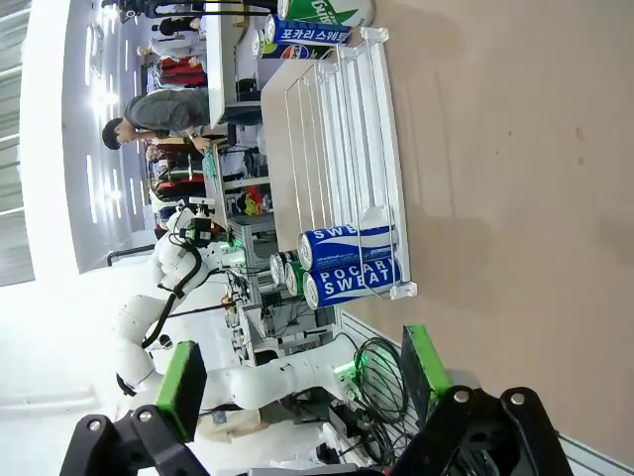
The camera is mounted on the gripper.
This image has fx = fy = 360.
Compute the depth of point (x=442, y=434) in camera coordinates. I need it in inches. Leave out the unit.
3.5
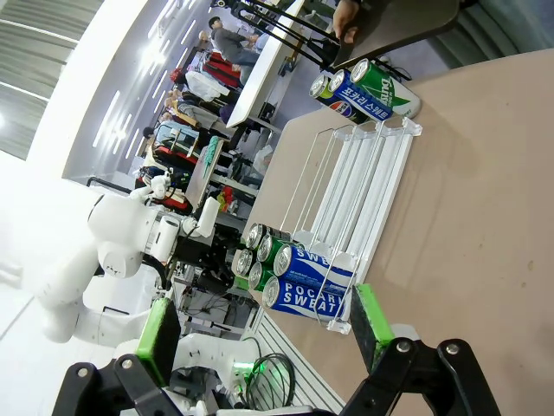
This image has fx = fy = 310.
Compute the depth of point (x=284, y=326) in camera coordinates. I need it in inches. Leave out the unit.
26.5
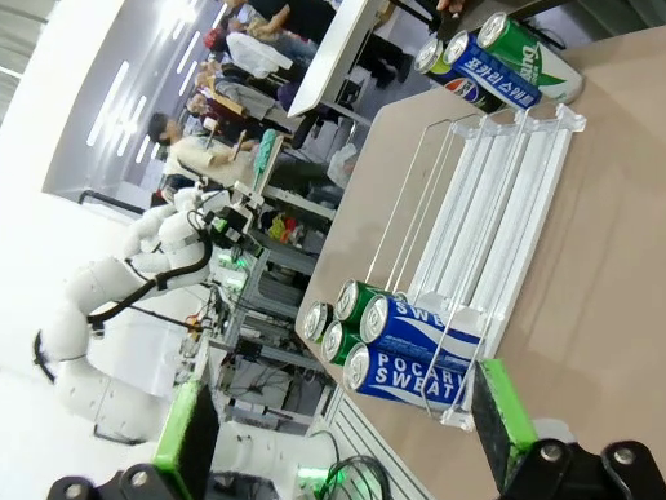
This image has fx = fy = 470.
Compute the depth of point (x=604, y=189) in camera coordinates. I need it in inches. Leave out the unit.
16.4
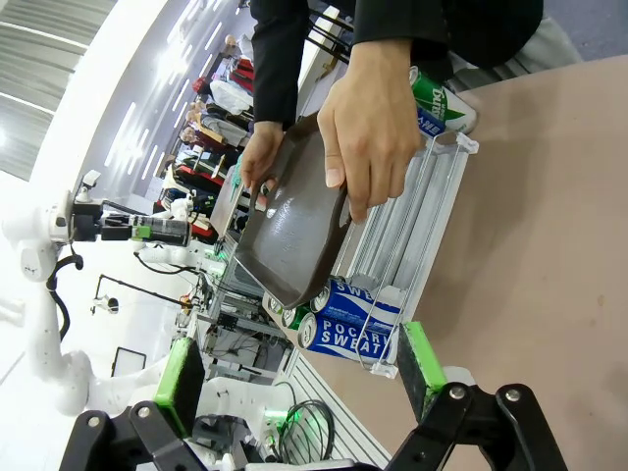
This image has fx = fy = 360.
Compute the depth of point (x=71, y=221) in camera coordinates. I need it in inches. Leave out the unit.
23.8
